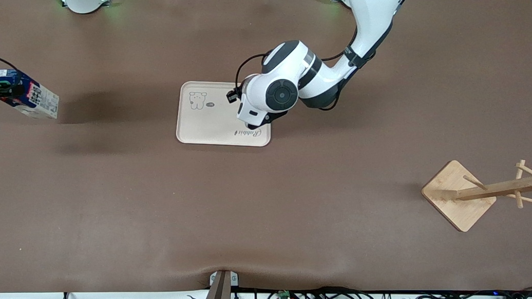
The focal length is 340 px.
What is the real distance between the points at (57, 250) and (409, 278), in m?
1.008
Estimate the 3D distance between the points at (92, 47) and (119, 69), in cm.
14.1
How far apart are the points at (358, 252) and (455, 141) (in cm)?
48.8
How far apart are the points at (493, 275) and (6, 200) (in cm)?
143.3
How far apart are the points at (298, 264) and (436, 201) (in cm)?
45.7
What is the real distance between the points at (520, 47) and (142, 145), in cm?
136.5
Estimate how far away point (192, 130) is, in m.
1.112
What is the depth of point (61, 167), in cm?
108.2
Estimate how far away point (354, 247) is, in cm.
98.0
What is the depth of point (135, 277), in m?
0.964
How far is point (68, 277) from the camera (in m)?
0.967
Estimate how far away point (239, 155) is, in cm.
107.9
